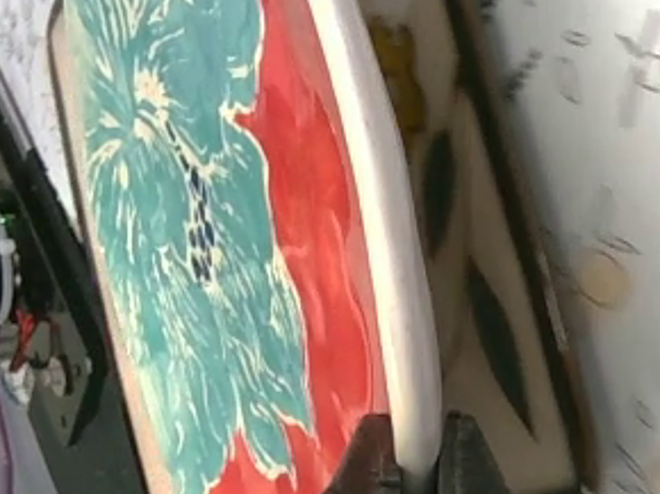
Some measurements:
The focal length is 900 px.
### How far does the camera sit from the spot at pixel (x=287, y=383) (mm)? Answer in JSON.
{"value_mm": 214}

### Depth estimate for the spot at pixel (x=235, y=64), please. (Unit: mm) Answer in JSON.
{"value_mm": 203}

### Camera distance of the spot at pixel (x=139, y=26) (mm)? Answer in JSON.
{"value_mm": 248}

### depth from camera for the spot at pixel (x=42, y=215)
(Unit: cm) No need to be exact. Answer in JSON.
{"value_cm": 45}

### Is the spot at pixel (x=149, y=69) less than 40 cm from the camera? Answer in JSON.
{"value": true}

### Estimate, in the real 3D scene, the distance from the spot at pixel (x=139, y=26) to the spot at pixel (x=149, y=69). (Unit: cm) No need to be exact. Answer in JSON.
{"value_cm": 1}

